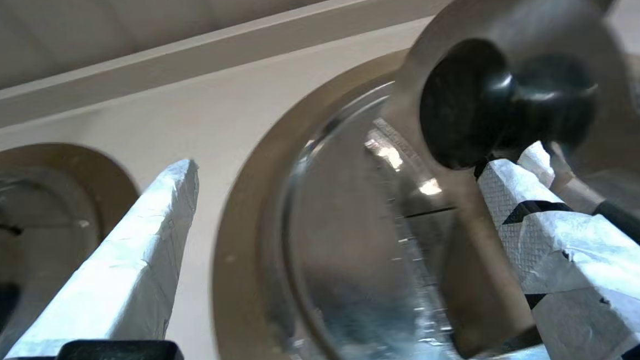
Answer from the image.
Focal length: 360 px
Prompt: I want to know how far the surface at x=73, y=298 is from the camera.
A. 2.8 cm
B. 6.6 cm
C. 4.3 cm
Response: B. 6.6 cm

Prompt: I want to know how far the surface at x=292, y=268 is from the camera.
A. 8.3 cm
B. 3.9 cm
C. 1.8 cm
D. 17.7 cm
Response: D. 17.7 cm

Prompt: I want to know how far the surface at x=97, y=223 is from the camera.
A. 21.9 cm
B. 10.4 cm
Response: A. 21.9 cm

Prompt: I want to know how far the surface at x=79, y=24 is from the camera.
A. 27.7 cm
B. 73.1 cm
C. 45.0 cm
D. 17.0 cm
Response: A. 27.7 cm

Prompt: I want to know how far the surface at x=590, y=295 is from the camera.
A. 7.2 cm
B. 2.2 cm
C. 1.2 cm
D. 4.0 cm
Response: A. 7.2 cm

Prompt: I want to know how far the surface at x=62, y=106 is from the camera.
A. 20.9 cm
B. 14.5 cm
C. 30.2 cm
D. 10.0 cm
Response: C. 30.2 cm

